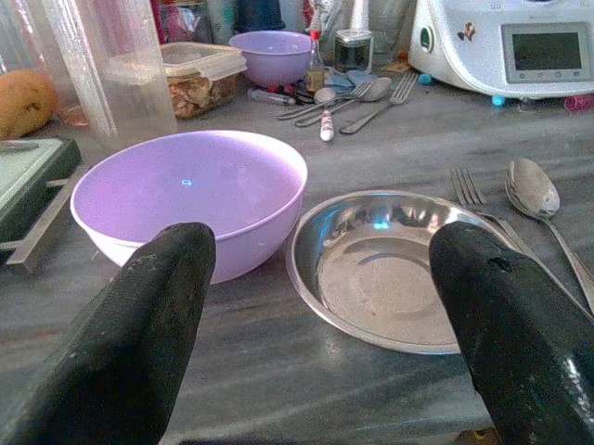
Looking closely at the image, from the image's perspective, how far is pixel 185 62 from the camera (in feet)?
1.494

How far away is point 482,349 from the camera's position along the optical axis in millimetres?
76

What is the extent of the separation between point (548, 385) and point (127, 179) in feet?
0.844

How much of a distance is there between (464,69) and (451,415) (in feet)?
1.473

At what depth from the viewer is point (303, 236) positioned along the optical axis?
23.9 cm

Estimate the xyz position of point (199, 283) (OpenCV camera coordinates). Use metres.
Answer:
(-0.023, 0.015, 0.089)

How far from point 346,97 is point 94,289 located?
0.412m

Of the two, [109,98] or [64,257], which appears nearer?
[64,257]

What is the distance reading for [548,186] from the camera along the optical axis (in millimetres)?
304

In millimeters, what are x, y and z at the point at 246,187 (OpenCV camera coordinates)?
(-38, -23, 275)

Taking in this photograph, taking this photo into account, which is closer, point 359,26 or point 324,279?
point 324,279

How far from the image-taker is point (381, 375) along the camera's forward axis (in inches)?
7.39

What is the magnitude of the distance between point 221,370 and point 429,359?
0.354ft

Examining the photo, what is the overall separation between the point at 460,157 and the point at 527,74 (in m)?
0.212

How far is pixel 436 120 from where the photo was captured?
0.466 meters

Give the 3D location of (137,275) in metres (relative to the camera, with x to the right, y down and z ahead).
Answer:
(-0.029, 0.010, 0.068)

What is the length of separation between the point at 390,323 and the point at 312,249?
0.213 ft

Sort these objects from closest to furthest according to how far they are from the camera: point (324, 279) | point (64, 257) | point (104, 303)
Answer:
1. point (104, 303)
2. point (324, 279)
3. point (64, 257)

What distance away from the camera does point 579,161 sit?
37.2 cm

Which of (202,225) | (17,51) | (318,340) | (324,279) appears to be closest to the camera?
(202,225)

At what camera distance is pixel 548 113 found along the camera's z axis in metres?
0.483

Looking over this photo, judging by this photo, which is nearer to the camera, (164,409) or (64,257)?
(164,409)

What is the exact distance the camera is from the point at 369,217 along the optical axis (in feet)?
0.868
